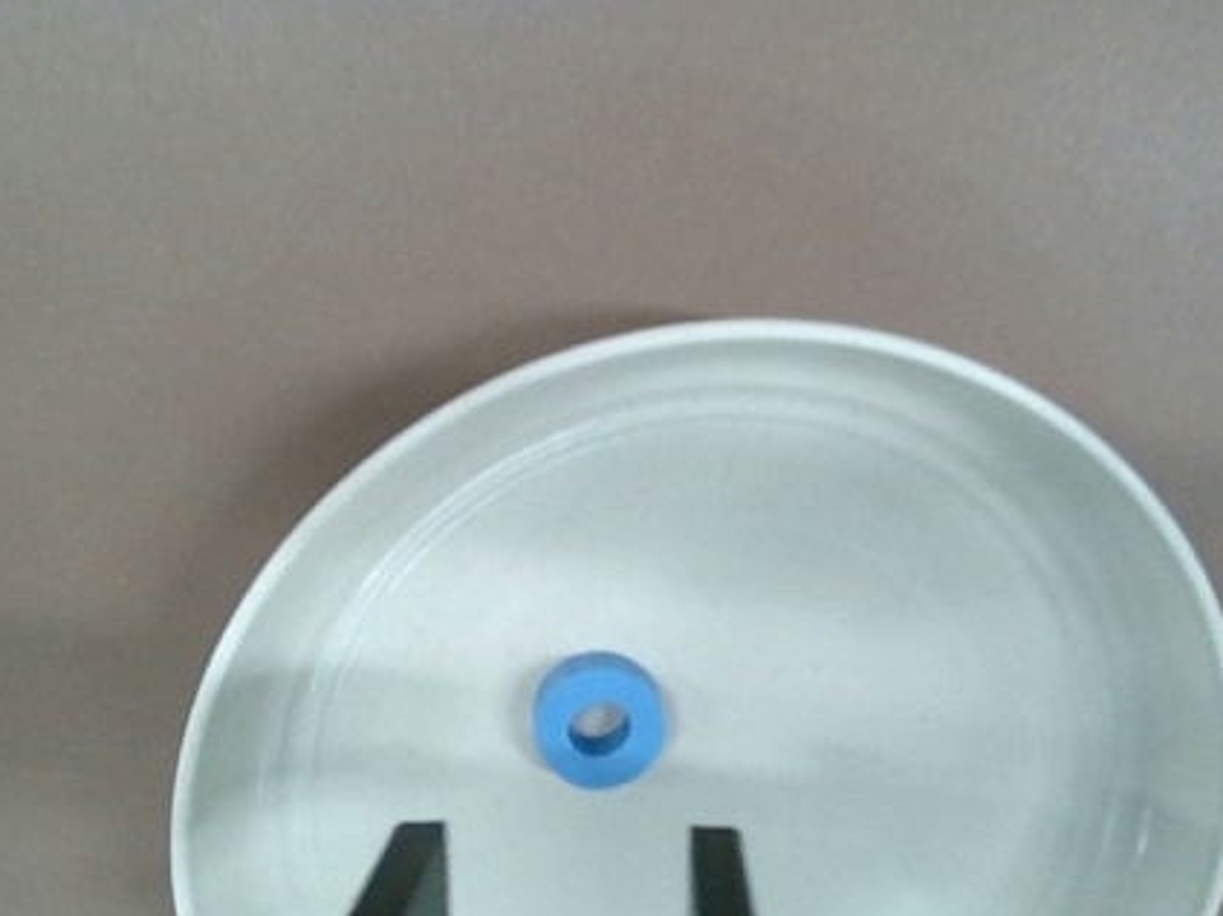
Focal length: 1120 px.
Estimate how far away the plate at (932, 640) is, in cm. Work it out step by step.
Physical size ~ 19.0 cm
Opposite edges: (175, 857), (1221, 620)
Apparent size = sqrt((1221 - 175)**2 + (857 - 620)**2) = 1073 px
Distance from the camera = focal length * physical size / apparent size = 1120 * 19.0 / 1073 = 19.8 cm
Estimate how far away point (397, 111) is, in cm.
18.7
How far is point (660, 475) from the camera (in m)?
0.202
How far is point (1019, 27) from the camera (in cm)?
19.6
